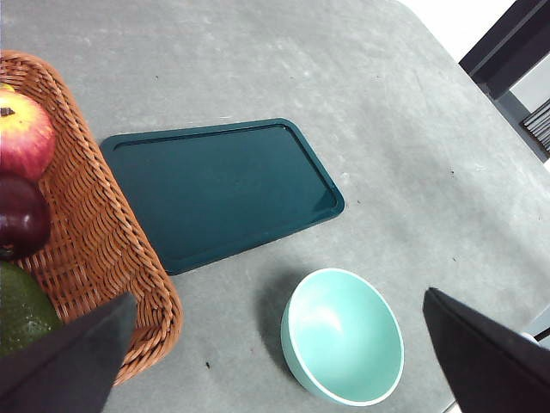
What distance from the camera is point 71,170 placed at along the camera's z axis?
0.332 m

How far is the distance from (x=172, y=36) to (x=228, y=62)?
0.084 meters

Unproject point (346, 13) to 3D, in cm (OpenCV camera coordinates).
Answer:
(14.3, -42.7, 86.4)

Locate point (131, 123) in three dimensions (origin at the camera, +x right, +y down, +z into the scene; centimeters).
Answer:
(-16.8, -9.4, 43.9)

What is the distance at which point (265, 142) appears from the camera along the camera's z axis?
1.695 feet

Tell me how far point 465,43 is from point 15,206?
163.1cm

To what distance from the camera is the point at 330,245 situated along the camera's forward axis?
1.549ft

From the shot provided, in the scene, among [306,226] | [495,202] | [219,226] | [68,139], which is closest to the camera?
[68,139]

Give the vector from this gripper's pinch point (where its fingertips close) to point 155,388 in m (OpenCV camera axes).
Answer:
(-0.100, 0.113, 0.185)

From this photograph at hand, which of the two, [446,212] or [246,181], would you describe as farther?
[446,212]

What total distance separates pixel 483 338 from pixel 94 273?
1.012 ft

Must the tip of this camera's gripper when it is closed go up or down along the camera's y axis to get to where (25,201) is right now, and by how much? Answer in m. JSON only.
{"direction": "up", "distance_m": 0.033}

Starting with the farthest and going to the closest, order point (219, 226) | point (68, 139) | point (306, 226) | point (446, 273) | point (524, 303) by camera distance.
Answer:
point (524, 303)
point (446, 273)
point (306, 226)
point (219, 226)
point (68, 139)

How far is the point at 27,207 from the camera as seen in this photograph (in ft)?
0.915

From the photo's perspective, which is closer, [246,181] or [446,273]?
[246,181]

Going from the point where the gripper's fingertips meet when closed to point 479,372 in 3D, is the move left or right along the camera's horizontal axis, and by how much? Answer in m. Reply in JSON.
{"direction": "right", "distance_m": 0.046}

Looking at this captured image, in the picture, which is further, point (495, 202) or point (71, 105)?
point (495, 202)

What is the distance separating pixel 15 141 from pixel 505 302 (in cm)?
61.5

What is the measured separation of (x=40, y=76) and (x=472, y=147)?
2.422ft

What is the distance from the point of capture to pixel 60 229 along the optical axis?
333 mm

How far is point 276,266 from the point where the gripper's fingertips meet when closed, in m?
0.300

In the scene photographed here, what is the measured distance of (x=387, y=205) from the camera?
56.3 cm

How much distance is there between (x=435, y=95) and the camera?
838mm

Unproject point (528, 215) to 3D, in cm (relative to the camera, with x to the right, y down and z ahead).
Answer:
(46.3, 1.6, 73.5)

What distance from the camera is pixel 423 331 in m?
0.465

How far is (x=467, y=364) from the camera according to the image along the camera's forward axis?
0.320 feet
